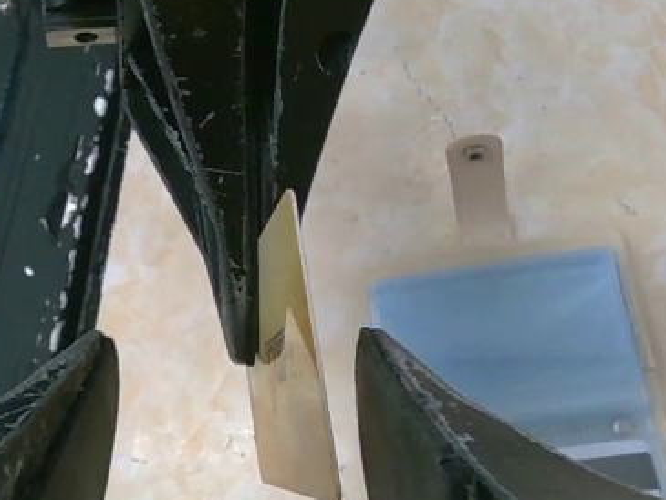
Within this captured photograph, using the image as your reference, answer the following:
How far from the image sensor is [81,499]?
10.9cm

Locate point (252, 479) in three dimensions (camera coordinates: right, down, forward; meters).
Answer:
(-0.033, 0.093, 0.319)

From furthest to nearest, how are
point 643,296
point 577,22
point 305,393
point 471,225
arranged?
point 577,22, point 471,225, point 643,296, point 305,393

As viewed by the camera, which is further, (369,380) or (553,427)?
(553,427)

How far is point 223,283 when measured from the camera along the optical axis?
17.8 cm

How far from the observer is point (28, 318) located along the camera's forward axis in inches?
14.42

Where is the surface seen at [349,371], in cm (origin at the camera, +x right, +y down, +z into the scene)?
(0.6, 5.0, 32.7)

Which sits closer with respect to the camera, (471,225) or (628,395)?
(628,395)

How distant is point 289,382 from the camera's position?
168mm

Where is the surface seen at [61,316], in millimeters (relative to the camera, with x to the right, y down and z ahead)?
(-129, 31, 364)

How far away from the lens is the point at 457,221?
13.47 inches

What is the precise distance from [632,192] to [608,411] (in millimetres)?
92

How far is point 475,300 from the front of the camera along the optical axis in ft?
1.04

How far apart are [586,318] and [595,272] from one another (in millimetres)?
18

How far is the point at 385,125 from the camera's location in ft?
1.20

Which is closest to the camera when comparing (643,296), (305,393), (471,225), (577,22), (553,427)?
(305,393)

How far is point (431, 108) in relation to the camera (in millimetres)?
365

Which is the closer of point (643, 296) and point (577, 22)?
point (643, 296)

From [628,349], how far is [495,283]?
53mm

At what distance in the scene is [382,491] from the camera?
117 millimetres

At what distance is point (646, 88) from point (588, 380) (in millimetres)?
132

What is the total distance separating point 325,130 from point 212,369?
19.9 cm

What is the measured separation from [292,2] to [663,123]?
244mm
